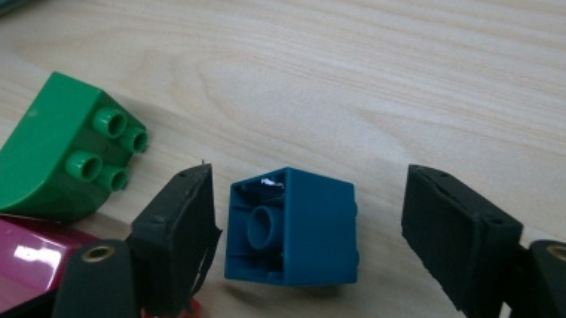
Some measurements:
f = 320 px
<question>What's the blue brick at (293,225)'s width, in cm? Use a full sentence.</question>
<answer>A grasp on the blue brick at (293,225) requires a jaw opening of about 3.6 cm.</answer>
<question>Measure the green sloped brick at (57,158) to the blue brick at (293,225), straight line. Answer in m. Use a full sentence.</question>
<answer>The 3D distance between the green sloped brick at (57,158) and the blue brick at (293,225) comes to 0.074 m.</answer>
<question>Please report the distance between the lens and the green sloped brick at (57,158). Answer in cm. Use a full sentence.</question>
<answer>The depth of the green sloped brick at (57,158) is 9.6 cm.</answer>
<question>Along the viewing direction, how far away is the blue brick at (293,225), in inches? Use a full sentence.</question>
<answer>The z-distance from the camera to the blue brick at (293,225) is 3.7 in.</answer>
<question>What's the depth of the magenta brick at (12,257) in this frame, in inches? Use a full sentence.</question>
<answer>The distance between the lens and the magenta brick at (12,257) is 3.5 in.</answer>
